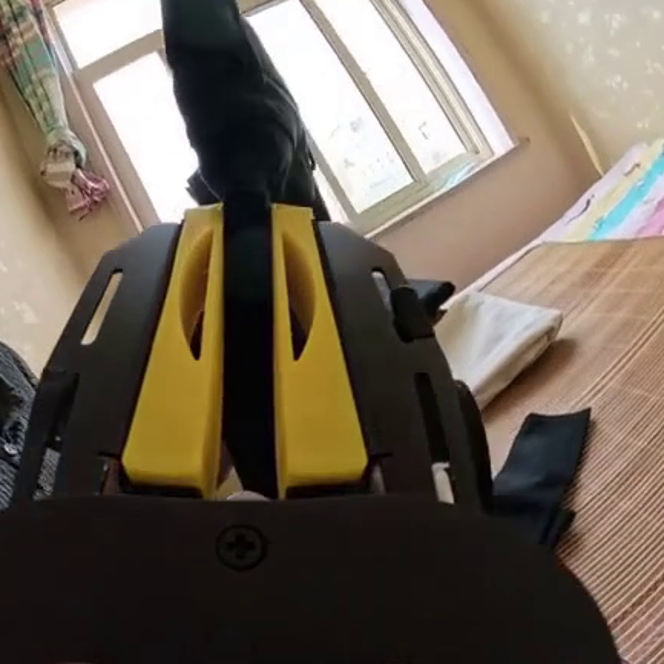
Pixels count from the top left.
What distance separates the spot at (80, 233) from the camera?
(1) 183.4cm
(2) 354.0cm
(1) 183.4cm
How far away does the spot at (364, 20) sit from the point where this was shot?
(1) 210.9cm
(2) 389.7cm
(1) 210.9cm
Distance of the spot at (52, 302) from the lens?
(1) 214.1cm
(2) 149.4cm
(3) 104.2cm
(2) 149.4cm
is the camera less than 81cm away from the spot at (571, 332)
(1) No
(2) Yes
(1) No
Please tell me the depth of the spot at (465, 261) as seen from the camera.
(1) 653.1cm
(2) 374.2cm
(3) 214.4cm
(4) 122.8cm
(3) 214.4cm
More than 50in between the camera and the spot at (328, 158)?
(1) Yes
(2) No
(1) Yes
